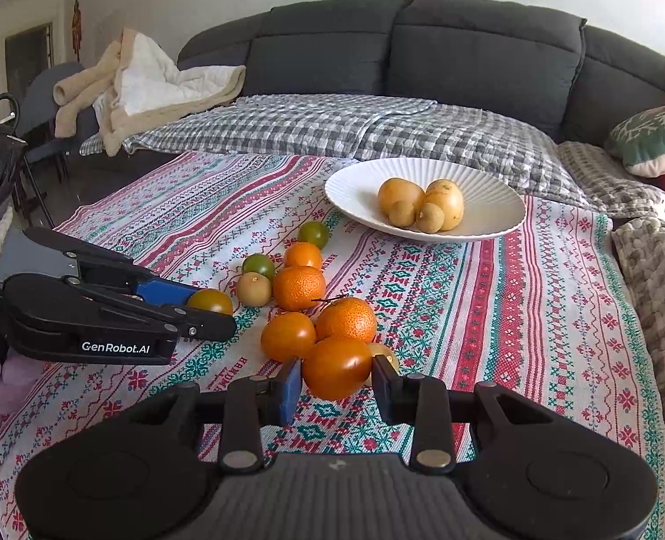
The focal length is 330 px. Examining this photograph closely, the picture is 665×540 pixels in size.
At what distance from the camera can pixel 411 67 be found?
2.758 ft

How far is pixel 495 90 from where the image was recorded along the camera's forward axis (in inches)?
28.39

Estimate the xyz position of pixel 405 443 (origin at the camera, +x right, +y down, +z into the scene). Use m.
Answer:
(0.037, 0.088, 0.147)

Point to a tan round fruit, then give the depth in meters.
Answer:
[254, 288], 0.230 meters

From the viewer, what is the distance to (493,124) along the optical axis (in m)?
0.649

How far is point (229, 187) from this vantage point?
451 mm

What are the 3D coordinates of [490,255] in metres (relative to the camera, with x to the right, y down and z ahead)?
(0.151, -0.016, 0.289)

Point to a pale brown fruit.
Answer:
(387, 352)

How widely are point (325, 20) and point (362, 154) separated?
33.66 inches

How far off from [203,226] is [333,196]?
0.159 meters

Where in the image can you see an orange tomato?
[337,368]

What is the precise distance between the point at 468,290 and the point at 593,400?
5.21 inches

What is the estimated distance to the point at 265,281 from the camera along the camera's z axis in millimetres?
236

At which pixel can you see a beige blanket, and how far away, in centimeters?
(140,85), 101.0 centimeters

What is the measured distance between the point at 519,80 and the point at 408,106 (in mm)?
341

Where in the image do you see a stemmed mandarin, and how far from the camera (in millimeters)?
[346, 319], 190 millimeters

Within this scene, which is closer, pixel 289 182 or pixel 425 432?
pixel 425 432

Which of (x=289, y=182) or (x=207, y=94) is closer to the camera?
(x=289, y=182)

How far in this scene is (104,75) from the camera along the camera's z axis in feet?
3.321

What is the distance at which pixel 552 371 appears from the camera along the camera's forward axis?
0.562ft

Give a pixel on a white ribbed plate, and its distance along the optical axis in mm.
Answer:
(493, 208), 318 mm

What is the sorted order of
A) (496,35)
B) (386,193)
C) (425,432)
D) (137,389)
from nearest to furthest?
(425,432), (137,389), (386,193), (496,35)

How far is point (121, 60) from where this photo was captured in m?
1.068
